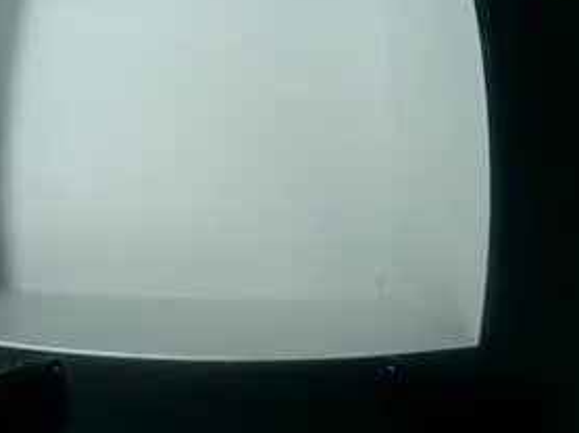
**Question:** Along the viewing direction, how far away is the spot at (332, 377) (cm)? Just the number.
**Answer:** 35.7

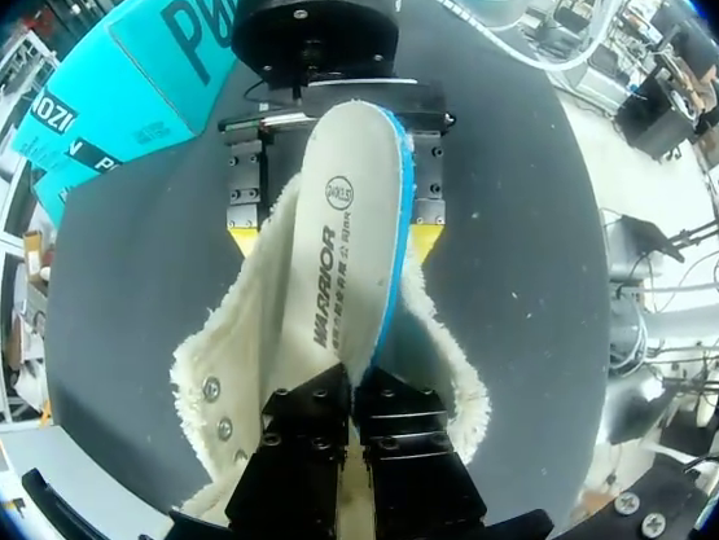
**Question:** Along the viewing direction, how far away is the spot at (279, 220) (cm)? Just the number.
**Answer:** 12.2

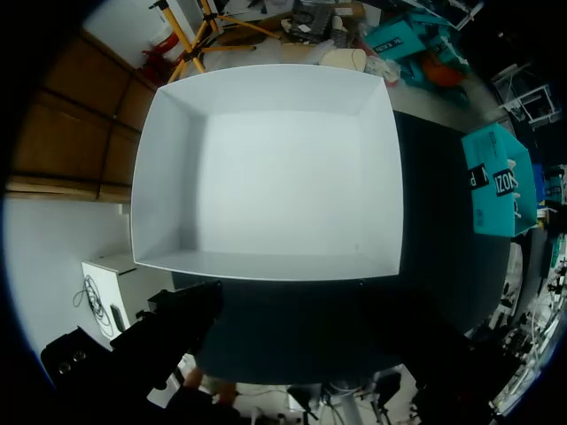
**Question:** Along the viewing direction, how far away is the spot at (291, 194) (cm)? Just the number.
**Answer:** 34.3

